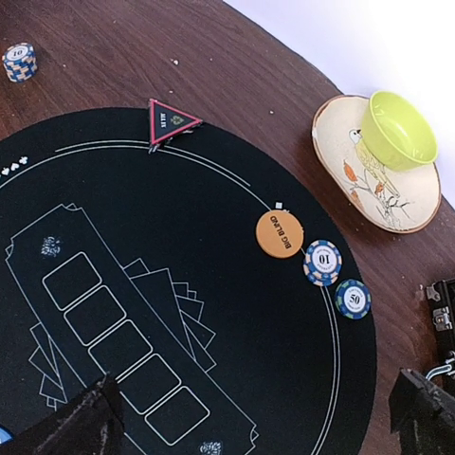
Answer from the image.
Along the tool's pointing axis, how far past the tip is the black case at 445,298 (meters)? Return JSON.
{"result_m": 0.197}
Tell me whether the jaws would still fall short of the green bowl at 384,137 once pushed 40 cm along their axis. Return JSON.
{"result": false}
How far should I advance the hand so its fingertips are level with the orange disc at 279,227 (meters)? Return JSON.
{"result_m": 0.222}
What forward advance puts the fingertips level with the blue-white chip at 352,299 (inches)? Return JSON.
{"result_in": 7.4}
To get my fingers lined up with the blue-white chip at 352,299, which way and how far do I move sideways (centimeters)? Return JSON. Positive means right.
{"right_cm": 9.5}
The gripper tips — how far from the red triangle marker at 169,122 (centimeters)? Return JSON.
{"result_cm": 28.4}
